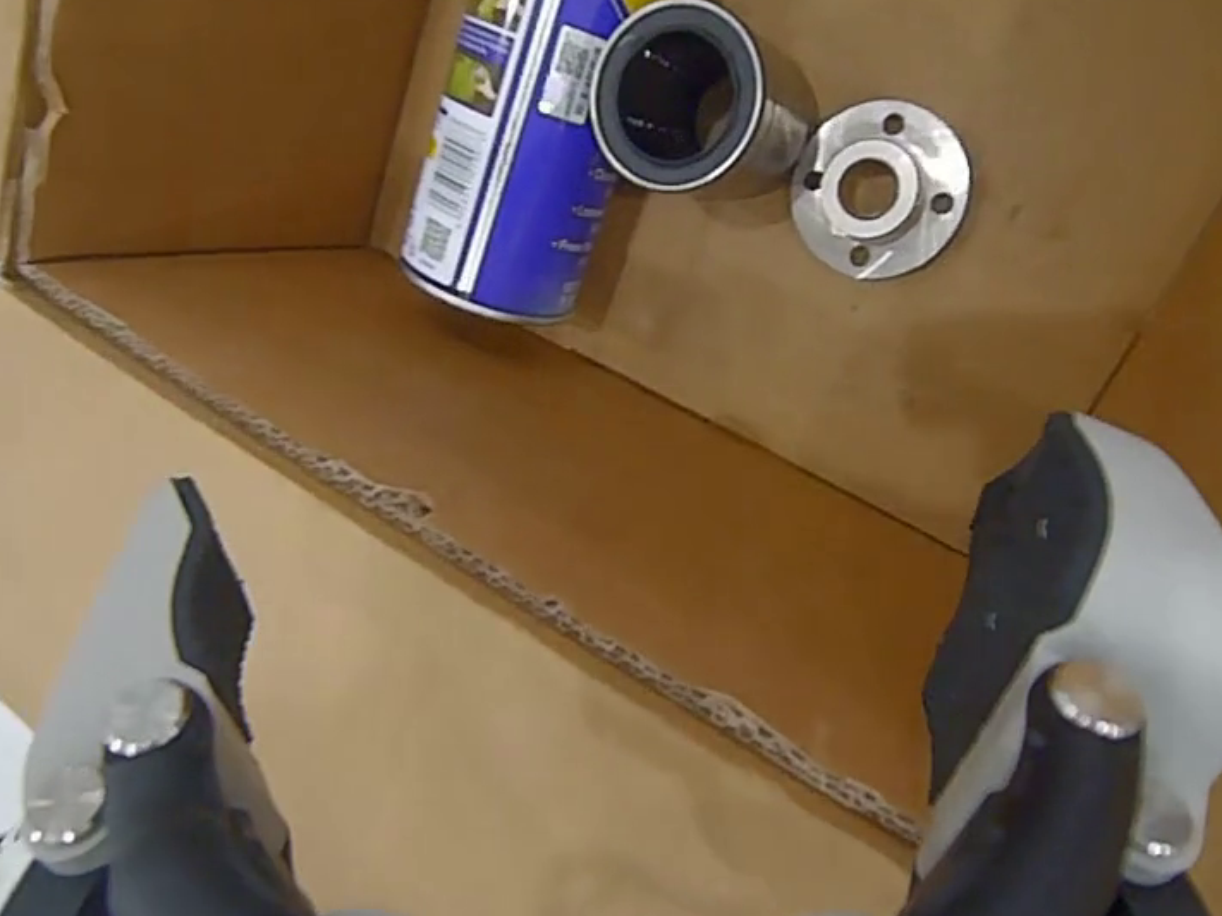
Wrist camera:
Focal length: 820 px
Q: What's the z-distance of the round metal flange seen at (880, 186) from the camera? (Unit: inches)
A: Approx. 10.7 in
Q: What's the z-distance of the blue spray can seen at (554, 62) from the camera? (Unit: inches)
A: Approx. 9.7 in
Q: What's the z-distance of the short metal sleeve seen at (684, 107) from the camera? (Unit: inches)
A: Approx. 10.1 in
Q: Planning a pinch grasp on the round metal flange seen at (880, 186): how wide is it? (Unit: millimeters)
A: Approx. 58 mm
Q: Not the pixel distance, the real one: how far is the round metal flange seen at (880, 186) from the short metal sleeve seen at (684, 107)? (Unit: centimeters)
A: Approx. 7.1 cm
